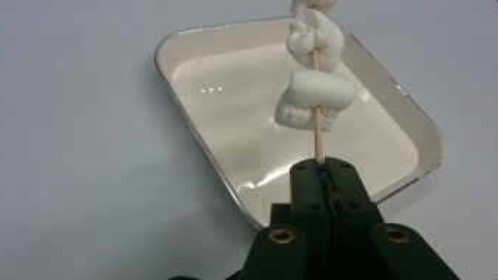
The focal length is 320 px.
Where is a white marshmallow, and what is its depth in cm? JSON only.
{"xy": [313, 31], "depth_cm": 11.0}
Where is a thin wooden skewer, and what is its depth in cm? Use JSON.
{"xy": [316, 113], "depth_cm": 12.5}
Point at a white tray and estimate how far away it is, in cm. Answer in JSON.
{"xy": [226, 64], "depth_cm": 21.0}
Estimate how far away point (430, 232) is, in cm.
19.0
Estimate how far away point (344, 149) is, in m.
0.203
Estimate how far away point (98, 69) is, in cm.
18.2
